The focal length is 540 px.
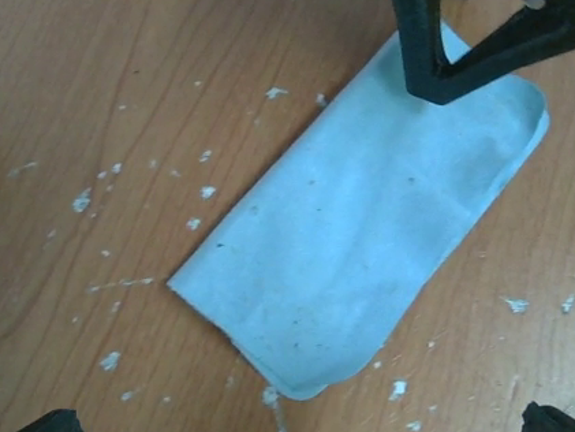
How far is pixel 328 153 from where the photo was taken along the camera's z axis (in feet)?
0.63

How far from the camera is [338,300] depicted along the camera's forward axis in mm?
173

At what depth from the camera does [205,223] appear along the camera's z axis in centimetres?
18.3

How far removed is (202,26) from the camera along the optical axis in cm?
21.0

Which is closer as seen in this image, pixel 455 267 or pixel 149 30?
pixel 455 267

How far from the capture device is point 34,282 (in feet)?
0.58

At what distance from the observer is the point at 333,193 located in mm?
187

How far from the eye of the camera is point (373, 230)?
0.597ft

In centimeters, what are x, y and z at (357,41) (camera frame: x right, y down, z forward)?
(2.7, -6.6, 20.8)

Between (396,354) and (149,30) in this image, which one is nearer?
(396,354)

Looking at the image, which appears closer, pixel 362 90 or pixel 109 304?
pixel 109 304

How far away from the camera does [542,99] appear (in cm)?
19.6

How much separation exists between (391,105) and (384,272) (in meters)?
0.06

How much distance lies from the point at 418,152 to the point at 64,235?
4.97 inches

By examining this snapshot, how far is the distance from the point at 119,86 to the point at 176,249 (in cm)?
6.8

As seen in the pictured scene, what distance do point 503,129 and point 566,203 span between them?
1.34 inches

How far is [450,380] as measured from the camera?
166mm

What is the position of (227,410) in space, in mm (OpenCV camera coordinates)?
(-19, 60, 163)

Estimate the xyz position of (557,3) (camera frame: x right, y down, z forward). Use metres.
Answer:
(0.061, -0.048, 0.121)

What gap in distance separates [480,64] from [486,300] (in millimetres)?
74

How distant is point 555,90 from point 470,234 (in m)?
0.07
